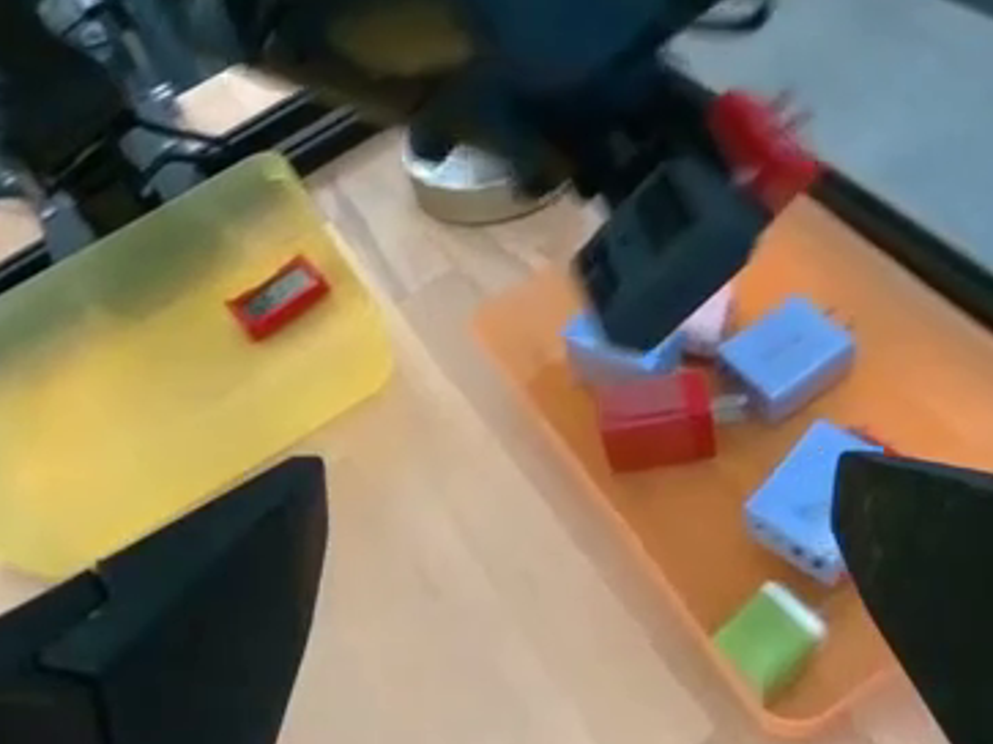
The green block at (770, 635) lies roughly 29.9 cm from the fingertips.
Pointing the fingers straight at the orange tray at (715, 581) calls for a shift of 8.8 cm right and 19.7 cm down.
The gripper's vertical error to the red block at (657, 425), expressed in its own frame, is 13.4 cm down.
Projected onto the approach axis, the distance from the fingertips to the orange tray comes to 25.8 cm.
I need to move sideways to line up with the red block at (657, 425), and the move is 6.3 cm right.
